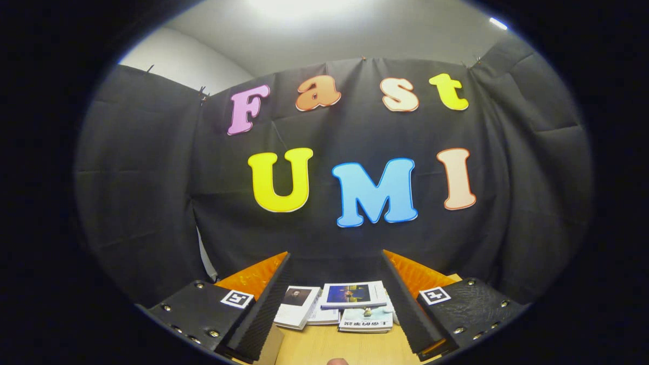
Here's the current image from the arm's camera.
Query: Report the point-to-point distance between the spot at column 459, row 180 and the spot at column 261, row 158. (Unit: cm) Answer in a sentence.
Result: The Euclidean distance from the spot at column 459, row 180 to the spot at column 261, row 158 measures 96.6 centimetres.
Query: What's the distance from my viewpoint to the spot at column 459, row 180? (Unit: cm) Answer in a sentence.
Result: The spot at column 459, row 180 is at a depth of 62.2 centimetres.
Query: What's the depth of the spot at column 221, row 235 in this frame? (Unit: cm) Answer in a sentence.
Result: The spot at column 221, row 235 has a depth from the camera of 91.5 centimetres.
